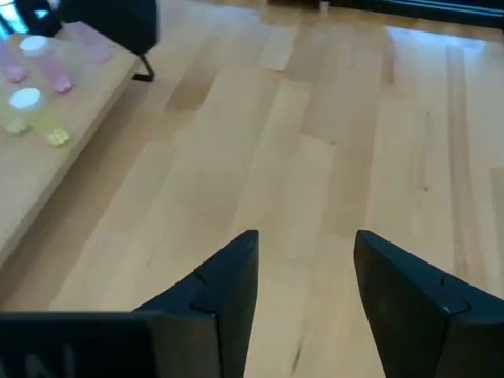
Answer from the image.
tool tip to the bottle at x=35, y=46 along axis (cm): 29.2
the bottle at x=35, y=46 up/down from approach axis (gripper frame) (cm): up: 7.9
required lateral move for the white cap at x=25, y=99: left
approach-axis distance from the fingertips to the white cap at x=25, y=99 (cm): 23.1
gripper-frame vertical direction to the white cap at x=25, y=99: up
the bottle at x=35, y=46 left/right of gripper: left
